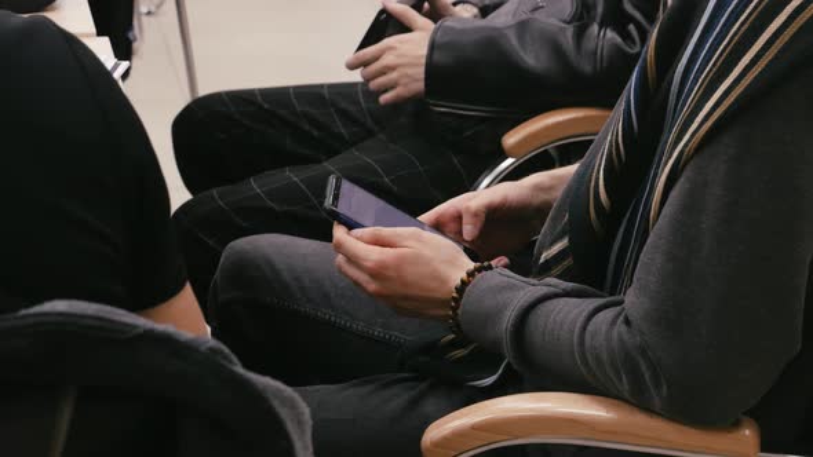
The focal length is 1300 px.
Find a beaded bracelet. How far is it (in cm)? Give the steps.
Position in the image: (462, 291)
Edge pixels: (449, 326), (478, 263)
Apparent size = sqrt((478 - 449)**2 + (326 - 263)**2) = 69 px
Actual size ~ 6.6 cm
Depth = focal length * actual size / apparent size = 1300 * 6.6 / 69 = 124.3 cm
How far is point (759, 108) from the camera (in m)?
1.00
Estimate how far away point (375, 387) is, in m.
1.29
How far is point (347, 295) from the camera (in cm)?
138.5
